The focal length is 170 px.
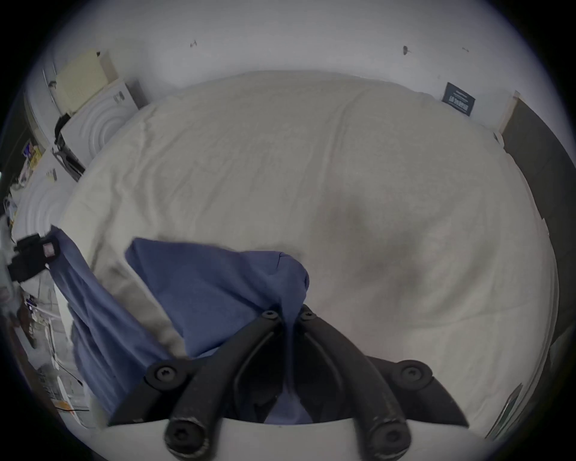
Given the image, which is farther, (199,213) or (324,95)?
(324,95)

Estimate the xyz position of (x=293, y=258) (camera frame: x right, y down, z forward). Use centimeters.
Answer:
(0.4, 2.2, 13.8)

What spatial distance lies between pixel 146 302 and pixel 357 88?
625 millimetres

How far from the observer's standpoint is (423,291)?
11.9cm

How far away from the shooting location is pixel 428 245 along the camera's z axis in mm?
136

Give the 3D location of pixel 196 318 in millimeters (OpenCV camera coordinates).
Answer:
(-80, 77, 123)

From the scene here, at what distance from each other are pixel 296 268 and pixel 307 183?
0.096 meters

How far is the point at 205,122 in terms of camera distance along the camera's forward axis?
0.918ft

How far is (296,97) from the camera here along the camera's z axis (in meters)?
0.300

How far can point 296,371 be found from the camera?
0.252ft

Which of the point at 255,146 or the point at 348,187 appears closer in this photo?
the point at 348,187

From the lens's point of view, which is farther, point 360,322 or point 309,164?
point 309,164

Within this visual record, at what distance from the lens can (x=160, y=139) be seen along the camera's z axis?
0.933 ft

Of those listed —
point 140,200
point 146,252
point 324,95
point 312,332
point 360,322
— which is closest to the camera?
point 312,332

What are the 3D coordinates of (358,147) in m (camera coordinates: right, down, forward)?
(0.097, -0.114, 0.203)

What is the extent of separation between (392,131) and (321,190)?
198mm

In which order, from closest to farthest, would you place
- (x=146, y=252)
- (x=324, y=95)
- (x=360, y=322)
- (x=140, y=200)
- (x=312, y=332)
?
1. (x=312, y=332)
2. (x=360, y=322)
3. (x=146, y=252)
4. (x=140, y=200)
5. (x=324, y=95)

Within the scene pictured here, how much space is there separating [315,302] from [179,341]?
134mm

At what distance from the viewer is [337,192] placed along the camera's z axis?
0.172m

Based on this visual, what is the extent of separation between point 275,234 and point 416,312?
15.1 cm

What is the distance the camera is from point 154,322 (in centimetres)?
12.7

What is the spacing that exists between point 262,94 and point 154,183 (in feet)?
1.048

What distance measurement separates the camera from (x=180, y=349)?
0.373 feet
